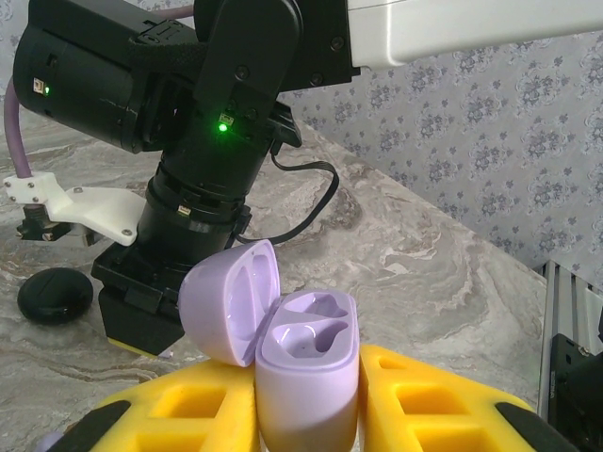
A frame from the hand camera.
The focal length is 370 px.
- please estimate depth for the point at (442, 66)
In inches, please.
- 25.3 inches
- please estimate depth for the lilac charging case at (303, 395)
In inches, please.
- 2.5 inches
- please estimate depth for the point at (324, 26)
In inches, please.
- 6.1 inches
